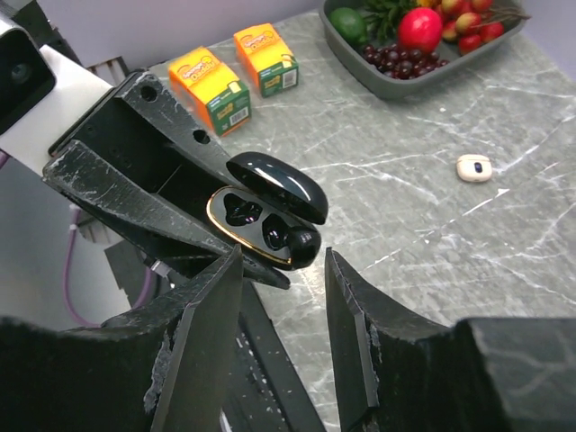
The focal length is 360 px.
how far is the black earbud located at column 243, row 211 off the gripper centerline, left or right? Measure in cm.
2.0 centimeters left

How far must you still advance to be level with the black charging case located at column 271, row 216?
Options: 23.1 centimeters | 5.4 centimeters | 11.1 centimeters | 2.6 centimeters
2.6 centimeters

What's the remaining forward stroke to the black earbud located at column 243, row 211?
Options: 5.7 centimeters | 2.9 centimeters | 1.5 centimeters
2.9 centimeters

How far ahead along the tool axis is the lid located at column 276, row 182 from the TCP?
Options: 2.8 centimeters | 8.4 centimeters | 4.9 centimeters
2.8 centimeters

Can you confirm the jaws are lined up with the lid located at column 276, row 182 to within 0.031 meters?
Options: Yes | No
Yes

